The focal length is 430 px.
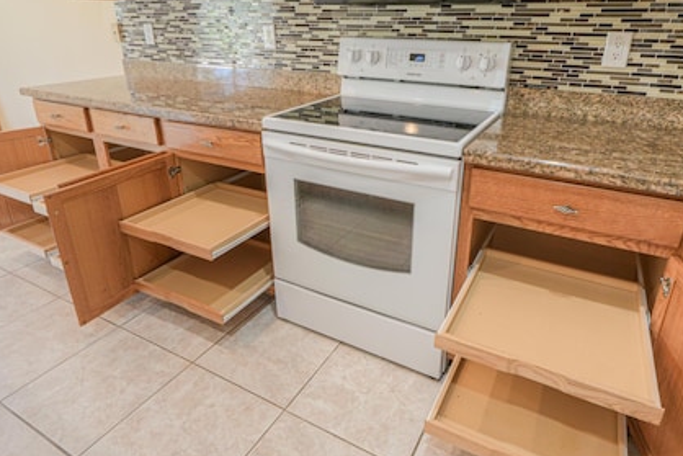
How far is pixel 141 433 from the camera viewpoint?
147 centimetres

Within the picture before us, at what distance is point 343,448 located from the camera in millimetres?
1390

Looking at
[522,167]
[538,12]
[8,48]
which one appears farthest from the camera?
[8,48]

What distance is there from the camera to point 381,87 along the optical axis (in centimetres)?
175

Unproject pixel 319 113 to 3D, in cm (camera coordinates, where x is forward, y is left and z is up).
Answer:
(155, 8, 43)

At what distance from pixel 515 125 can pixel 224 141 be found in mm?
1078

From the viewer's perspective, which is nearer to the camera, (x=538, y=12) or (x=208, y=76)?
(x=538, y=12)

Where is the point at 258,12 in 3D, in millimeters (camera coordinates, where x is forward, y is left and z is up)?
(2032, 405, 1073)

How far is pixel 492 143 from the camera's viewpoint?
122 cm

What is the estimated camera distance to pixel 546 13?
140 cm

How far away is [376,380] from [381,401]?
9 cm

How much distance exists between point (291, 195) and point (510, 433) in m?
1.00

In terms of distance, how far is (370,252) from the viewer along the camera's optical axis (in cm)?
150

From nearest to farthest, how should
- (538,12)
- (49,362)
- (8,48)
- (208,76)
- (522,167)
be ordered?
(522,167) < (538,12) < (49,362) < (208,76) < (8,48)

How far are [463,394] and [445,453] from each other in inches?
7.9

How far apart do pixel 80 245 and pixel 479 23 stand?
1.69 metres

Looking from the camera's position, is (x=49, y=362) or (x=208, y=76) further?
(x=208, y=76)

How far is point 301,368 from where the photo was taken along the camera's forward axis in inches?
65.9

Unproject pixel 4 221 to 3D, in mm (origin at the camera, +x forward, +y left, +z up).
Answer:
(2250, 1681, 49)

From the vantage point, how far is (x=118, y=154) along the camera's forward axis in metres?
2.24

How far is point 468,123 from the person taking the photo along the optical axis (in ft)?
4.61

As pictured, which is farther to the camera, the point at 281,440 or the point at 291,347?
the point at 291,347

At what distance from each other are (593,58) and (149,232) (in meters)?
1.72
